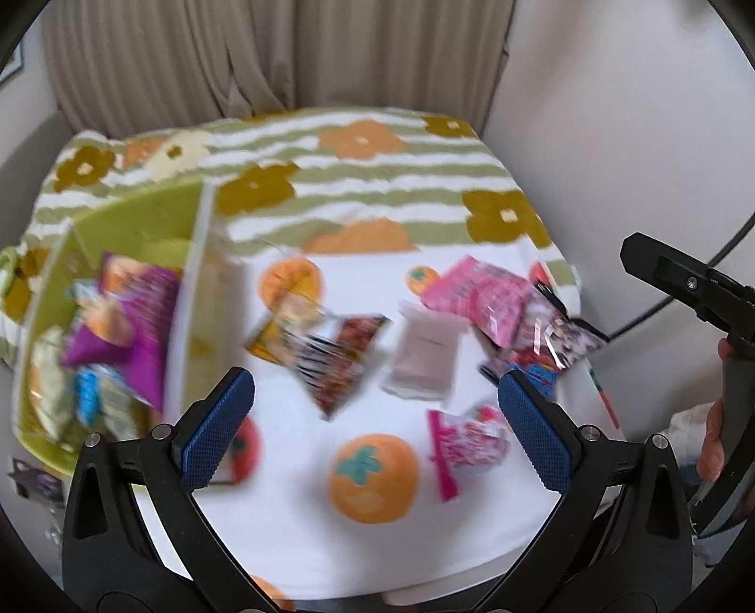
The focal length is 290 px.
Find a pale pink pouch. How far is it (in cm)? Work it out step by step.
Location: (425, 353)
Edge pixels: (395, 347), (457, 363)
Size in the image = √((457 - 395)² + (363 - 347)²) = 64 px
Actual size ≈ 7.0 cm
Depth = focal length · actual size / size in the image = 290 · 7.0 / 64 = 31.7 cm
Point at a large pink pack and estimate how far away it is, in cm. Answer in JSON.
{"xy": [476, 292], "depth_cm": 33.6}
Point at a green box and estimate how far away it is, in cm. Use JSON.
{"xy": [142, 222], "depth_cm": 28.1}
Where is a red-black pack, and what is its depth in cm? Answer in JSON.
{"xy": [339, 364], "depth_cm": 24.2}
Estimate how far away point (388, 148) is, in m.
0.900
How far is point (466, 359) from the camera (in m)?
0.325
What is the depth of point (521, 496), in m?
0.226
